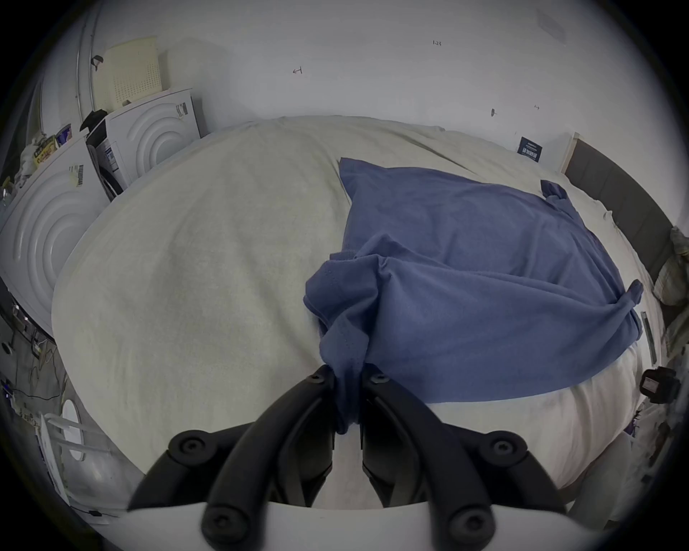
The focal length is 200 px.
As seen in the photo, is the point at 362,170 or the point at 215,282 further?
the point at 362,170

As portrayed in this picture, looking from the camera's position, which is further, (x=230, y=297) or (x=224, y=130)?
(x=224, y=130)

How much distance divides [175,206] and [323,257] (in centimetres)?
29.0

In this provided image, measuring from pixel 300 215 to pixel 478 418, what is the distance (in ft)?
0.836

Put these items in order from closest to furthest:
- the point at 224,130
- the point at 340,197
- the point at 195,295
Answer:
the point at 195,295
the point at 340,197
the point at 224,130

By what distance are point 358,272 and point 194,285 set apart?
0.155 metres

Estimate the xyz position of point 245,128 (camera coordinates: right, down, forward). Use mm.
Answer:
(-405, -598, 625)

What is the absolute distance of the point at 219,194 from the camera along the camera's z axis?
261 mm

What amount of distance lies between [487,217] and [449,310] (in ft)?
0.546

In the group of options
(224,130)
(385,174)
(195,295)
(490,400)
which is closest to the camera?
(490,400)

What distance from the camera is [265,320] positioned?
145 mm

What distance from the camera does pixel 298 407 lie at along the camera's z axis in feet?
0.215

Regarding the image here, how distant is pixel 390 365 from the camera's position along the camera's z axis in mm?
131

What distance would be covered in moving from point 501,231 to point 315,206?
0.779ft

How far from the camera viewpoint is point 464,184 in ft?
0.884

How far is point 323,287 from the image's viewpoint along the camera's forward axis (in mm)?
153

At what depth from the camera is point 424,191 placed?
24.9cm

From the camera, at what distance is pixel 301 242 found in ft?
0.634

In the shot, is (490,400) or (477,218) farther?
(477,218)

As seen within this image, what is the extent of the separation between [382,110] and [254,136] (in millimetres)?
642

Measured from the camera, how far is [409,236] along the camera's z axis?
196 millimetres

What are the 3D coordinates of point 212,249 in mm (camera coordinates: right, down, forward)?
(-142, -28, 189)

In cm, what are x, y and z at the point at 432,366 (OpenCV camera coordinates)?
(6.3, 6.5, 12.9)
